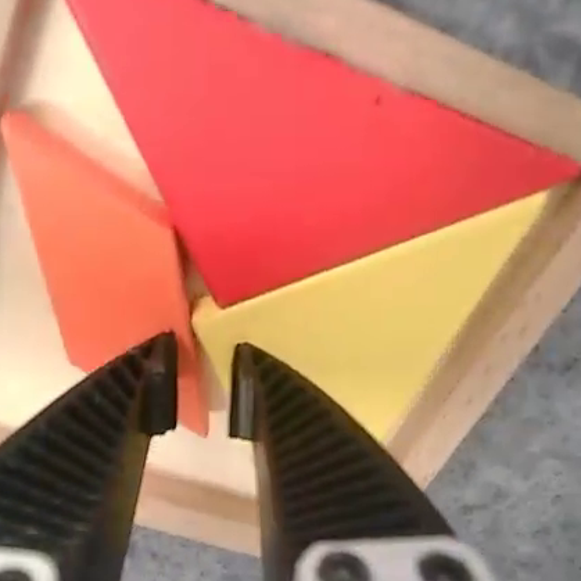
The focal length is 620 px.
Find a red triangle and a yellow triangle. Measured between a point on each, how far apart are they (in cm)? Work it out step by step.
Red triangle: at (293, 164), depth ~ 10.4 cm
Yellow triangle: at (368, 325), depth ~ 12.2 cm
Offset across the image ~ 3.3 cm
Depth offset = 12.2 - 10.4 = 1.8 cm
Distance = sqrt(offset across the image**2 + depth offset**2) = sqrt(3.3**2 + 1.8**2) = 3.8 cm
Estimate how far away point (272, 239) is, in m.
0.111
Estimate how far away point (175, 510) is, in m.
0.143
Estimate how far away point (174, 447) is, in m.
0.142
